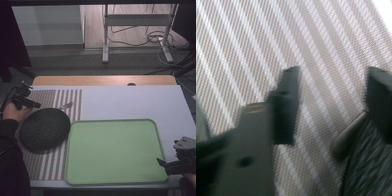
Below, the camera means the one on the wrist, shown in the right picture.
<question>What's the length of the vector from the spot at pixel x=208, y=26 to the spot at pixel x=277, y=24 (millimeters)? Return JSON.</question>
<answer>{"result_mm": 49}</answer>
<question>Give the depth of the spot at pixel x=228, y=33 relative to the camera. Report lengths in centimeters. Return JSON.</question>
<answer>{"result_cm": 13.8}</answer>
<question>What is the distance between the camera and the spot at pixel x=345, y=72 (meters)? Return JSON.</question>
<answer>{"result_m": 0.130}</answer>
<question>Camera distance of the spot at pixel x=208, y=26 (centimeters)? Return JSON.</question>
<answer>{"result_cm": 13.9}</answer>
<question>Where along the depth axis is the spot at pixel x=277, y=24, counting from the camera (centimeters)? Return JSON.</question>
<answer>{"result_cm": 13.7}</answer>
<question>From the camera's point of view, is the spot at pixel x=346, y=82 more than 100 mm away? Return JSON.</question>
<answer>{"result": true}</answer>
